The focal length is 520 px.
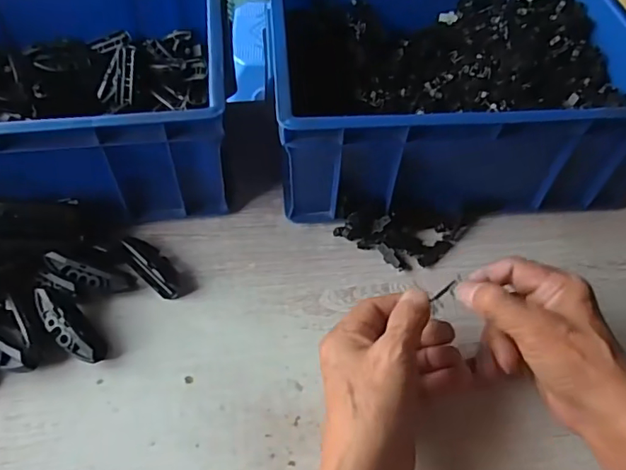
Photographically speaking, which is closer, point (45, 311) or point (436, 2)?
point (45, 311)

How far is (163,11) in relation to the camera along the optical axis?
574mm

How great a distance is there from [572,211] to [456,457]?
0.263 m

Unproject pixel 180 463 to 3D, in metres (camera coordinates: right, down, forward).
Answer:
(-0.090, 0.156, 0.360)

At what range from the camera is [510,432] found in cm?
37.2

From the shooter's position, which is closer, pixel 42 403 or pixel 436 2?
pixel 42 403

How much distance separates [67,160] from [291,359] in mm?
234

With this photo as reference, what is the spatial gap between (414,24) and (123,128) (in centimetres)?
35.7

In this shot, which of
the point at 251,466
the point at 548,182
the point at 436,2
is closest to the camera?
the point at 251,466

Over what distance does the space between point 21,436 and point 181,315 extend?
13.5cm

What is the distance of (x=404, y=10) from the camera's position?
22.59 inches

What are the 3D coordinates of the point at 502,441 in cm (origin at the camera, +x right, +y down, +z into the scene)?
(13.3, 14.4, 36.9)

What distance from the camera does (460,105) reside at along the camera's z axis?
46.2cm

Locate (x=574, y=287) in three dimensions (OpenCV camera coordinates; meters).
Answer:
(0.177, 0.035, 0.352)

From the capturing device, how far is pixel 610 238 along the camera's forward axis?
0.479 m

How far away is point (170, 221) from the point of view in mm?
483

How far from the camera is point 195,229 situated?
18.97 inches

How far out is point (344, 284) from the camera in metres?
0.448

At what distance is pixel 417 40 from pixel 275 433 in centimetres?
43.8

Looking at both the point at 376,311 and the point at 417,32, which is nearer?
the point at 376,311

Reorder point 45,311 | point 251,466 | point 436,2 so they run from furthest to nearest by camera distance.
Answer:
1. point 436,2
2. point 45,311
3. point 251,466

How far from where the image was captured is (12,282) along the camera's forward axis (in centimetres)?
40.9

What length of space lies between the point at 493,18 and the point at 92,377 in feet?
1.676
